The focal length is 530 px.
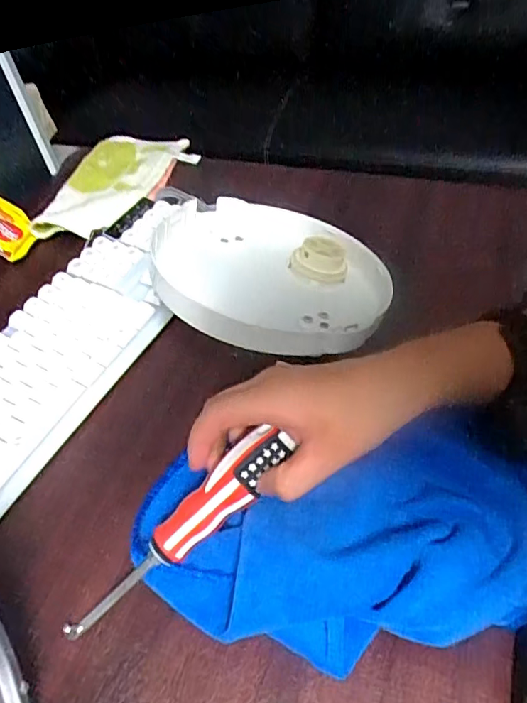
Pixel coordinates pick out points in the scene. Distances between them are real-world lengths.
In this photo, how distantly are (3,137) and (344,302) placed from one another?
0.497 meters

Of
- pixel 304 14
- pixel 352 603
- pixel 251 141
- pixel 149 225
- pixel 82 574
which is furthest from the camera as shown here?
pixel 251 141

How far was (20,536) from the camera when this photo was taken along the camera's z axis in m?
0.363

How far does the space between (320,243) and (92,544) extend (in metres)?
0.308

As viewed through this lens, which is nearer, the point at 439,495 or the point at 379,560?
the point at 379,560

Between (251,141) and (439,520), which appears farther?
(251,141)

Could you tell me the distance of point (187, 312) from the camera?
15.27 inches

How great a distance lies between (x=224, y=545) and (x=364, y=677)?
0.345 feet

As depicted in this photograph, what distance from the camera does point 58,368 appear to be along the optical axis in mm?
445

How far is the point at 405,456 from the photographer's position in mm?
345

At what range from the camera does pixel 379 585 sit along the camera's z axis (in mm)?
281

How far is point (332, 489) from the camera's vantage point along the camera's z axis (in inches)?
12.97

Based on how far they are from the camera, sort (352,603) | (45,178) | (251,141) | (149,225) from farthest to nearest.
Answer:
(45,178)
(251,141)
(149,225)
(352,603)

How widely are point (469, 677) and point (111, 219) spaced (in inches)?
20.76

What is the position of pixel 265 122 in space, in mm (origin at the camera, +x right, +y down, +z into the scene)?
(2, -247, 575)

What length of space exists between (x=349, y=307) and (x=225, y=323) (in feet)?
0.500

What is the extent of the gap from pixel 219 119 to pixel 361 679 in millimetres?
582

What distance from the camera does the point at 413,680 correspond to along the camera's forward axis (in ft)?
0.948

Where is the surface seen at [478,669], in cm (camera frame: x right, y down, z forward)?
(11.6, 17.3, 28.9)

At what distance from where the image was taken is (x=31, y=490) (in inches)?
15.21

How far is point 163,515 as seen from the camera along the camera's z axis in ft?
1.148

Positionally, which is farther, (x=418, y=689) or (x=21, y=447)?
(x=21, y=447)

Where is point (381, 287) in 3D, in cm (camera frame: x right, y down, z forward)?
(10.3, -5.6, 46.8)
